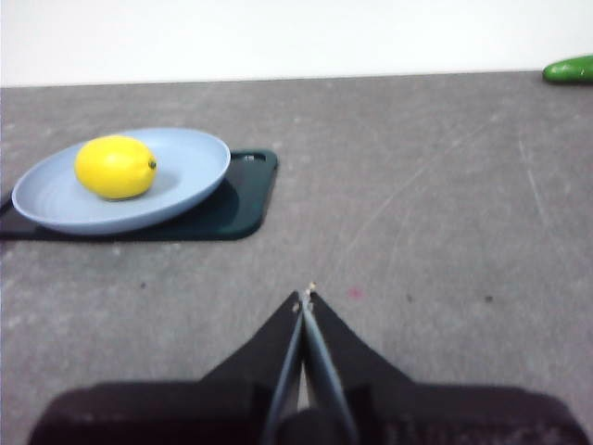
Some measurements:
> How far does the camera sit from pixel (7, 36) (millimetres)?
746 mm
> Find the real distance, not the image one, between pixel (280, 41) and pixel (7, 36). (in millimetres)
493 mm
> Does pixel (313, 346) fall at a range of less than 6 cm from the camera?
no
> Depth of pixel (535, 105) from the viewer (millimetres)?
570 mm
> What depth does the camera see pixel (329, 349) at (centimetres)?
9.2 cm
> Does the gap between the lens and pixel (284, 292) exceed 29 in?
no
